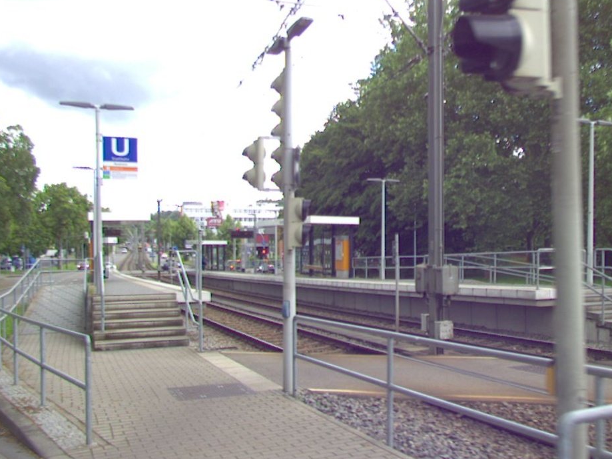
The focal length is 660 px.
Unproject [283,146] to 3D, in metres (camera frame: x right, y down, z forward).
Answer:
(-0.25, -0.95, 8.01)

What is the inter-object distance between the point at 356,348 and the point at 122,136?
6.75m

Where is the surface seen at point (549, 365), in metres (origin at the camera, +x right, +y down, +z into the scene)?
(3.63, 1.95, 9.48)

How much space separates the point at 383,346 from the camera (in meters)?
13.4

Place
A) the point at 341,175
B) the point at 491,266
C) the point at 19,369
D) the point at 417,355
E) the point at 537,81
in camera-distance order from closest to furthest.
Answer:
the point at 537,81 → the point at 19,369 → the point at 417,355 → the point at 491,266 → the point at 341,175

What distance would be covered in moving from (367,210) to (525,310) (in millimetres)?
36400

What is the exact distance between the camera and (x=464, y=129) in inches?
1663

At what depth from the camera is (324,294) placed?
29394 millimetres

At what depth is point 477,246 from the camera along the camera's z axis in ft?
164

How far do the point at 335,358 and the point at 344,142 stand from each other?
4553 cm

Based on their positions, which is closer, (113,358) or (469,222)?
(113,358)

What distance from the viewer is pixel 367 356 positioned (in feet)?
35.2

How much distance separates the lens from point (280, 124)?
808 cm

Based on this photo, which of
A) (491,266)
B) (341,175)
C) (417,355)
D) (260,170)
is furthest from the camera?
(341,175)

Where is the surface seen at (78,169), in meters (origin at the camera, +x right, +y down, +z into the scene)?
(-7.63, -1.95, 23.64)

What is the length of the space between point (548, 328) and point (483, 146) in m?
25.6

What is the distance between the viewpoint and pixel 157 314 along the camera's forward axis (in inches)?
538

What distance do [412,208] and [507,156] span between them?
24.6 feet

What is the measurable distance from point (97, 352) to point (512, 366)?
23.7ft

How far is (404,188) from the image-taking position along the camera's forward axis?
43.5 m

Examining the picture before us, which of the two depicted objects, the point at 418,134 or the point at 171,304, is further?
the point at 418,134

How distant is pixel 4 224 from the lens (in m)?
61.9
